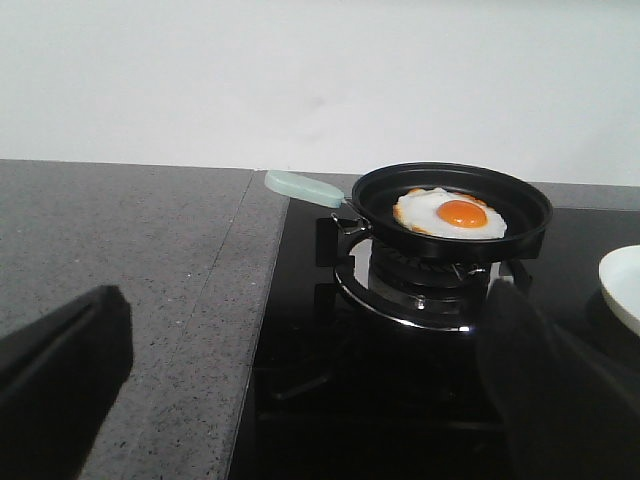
Given the surface at 381,149 and the surface at 595,369, return the one farther from the camera.
The surface at 381,149, I'd say.
Distance of the surface at 376,419 from the lens? (in millimeters)
Somewhere near 315mm.
Tell me which of the surface at 382,68 and the surface at 178,418 is more distant from the lens.
The surface at 382,68 is deeper.
Compute the norm of the vector from the surface at 178,418 to the surface at 221,85. (in millimeters)
approx 473mm
Range to the surface at 266,92? (in millimeters)
675mm, roughly.
Is the separation between the surface at 221,85 and the camera under 300mm?
no
